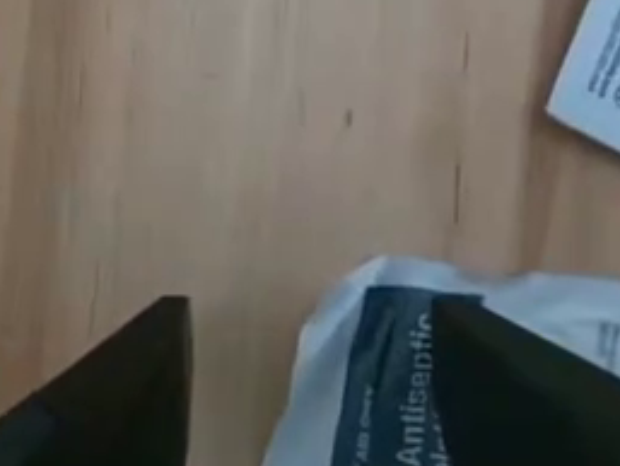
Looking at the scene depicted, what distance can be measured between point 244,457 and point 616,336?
0.187ft

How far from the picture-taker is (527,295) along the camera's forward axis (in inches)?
4.60

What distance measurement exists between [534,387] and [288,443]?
45 mm

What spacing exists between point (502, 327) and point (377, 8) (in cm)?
5.2

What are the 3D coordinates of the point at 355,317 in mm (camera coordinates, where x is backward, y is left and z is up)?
(-113, -6, -12)

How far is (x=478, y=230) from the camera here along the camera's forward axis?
0.118 meters

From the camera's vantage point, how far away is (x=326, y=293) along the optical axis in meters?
0.115

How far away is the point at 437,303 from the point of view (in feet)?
0.355

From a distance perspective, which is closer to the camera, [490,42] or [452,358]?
[452,358]

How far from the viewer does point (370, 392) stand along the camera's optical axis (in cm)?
11.2

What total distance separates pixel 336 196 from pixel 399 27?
0.090 feet

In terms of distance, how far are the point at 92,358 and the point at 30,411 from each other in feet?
0.043

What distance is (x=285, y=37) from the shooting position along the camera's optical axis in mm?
116

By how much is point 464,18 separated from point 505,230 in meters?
0.033

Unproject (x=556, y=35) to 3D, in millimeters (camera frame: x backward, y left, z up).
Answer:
(-121, -37, 30)

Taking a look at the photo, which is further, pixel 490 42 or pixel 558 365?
pixel 490 42

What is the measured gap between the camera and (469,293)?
0.116 metres

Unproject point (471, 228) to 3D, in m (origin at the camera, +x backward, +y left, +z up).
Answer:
(-0.118, -0.024, 0.001)

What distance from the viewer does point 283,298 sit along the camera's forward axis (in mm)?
114

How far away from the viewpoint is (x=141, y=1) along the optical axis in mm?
114
